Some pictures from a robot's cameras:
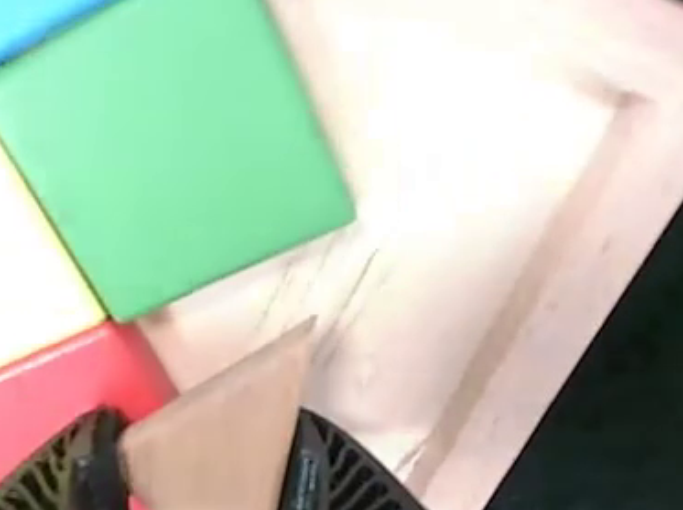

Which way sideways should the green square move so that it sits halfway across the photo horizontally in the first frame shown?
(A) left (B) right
B
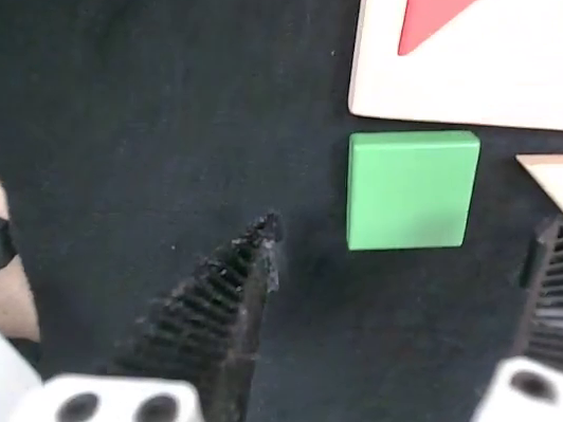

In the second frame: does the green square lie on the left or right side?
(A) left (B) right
B
